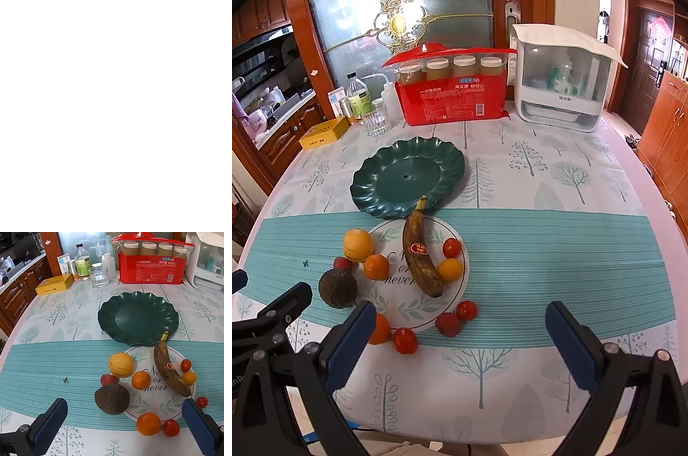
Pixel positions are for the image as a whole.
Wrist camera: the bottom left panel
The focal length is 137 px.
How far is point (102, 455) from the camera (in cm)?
22.3
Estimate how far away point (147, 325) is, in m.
0.38
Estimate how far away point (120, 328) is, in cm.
38.0
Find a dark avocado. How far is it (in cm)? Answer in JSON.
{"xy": [112, 398], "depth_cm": 23.2}
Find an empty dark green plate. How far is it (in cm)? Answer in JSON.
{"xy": [138, 318], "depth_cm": 39.6}
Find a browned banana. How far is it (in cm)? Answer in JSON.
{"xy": [169, 366], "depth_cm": 28.0}
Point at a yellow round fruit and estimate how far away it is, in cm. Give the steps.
Pixel: (121, 364)
Endpoints: (108, 365), (133, 365)
Apparent size = 133 - 108 = 25 px
Real size ~ 5.3 cm
Distance from the camera = focal length * real size / apparent size = 137 * 5.3 / 25 = 29.0 cm
